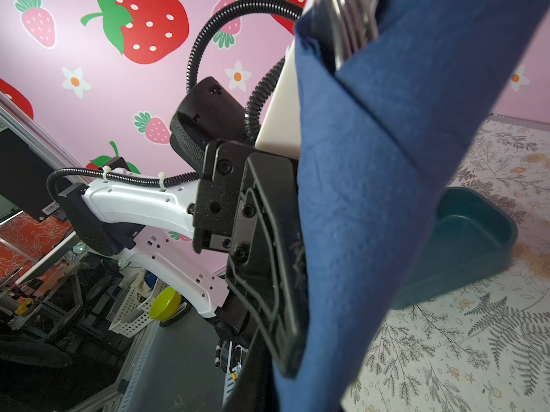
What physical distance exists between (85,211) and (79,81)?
1.422 feet

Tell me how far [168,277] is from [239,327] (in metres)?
0.18

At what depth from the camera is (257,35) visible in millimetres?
544

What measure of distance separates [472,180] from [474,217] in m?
0.13

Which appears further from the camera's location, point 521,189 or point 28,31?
point 28,31

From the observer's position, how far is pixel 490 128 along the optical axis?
0.57 m

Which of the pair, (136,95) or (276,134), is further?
(136,95)

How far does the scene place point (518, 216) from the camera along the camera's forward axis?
15.38 inches

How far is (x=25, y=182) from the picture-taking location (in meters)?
0.69

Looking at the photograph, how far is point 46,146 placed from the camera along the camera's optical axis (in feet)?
2.00

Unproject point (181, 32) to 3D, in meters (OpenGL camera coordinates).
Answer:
(-0.214, 0.376, -0.533)

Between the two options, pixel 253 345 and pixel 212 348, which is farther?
pixel 212 348

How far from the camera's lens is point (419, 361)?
0.34 meters

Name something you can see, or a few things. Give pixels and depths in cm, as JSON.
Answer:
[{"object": "dark teal oblong plastic tub", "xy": [474, 228], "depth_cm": 41.5}]

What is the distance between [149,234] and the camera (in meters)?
0.40

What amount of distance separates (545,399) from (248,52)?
0.73m

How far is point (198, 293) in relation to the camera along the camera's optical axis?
0.43 m

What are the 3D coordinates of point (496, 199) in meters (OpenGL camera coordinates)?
(0.430, 0.012, -0.433)
